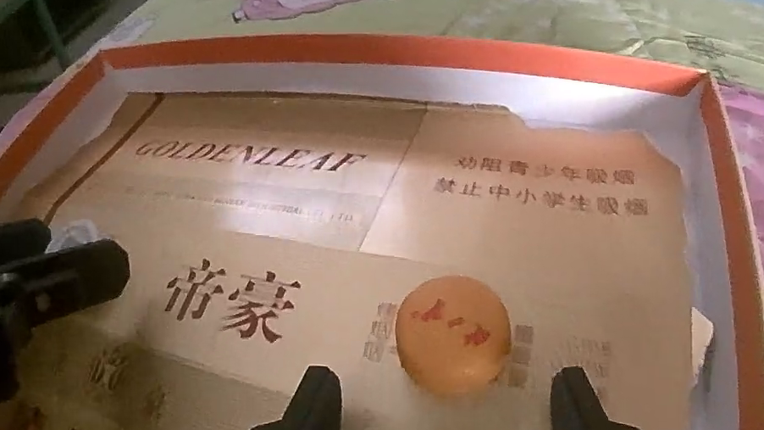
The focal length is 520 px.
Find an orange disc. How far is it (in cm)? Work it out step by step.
Pixel: (451, 330)
Edges: (443, 277), (463, 393)
Span in pixels = √((463 − 443)² + (393 − 277)²) = 118 px
Actual span ≈ 3.1 cm
Depth = focal length × actual span / span in pixels = 520 × 3.1 / 118 = 13.7 cm
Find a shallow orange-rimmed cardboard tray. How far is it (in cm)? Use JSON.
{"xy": [550, 89], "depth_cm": 19.4}
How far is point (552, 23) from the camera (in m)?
0.266
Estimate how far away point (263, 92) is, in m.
0.228
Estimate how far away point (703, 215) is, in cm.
15.6
